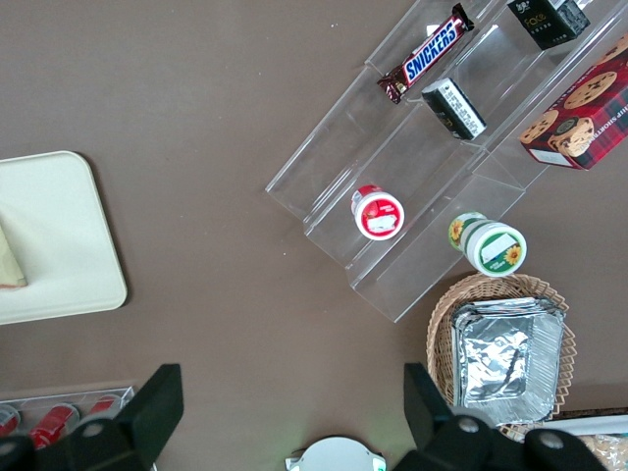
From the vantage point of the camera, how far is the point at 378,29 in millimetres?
540

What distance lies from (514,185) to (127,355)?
66.5 cm

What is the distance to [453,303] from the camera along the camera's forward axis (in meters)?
0.63

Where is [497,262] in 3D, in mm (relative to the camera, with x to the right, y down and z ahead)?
(179, 30, 394)

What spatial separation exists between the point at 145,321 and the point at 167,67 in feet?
1.32

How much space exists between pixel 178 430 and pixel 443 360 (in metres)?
0.49

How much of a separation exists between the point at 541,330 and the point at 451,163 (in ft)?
0.96

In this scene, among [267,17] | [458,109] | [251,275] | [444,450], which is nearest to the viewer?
[444,450]

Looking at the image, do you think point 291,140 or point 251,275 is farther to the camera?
point 251,275

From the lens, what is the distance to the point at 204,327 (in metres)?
0.66

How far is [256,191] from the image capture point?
1.968 ft

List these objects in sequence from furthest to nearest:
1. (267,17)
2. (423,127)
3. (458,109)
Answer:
(423,127) > (267,17) > (458,109)

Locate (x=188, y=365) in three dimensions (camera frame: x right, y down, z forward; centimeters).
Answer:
(-22.8, 23.2, 68.0)

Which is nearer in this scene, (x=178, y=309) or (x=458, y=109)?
(x=458, y=109)

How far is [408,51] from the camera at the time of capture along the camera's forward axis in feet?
1.77

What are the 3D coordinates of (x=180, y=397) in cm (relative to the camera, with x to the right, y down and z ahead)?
(-4.9, 5.8, 13.8)

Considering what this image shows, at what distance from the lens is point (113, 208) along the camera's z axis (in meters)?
0.60

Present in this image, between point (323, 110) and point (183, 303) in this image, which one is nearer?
point (323, 110)

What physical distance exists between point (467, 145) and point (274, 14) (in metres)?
0.33

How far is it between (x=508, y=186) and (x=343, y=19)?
12.41 inches

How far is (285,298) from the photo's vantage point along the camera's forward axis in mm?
652

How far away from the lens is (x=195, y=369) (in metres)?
0.68

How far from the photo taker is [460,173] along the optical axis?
57.7cm
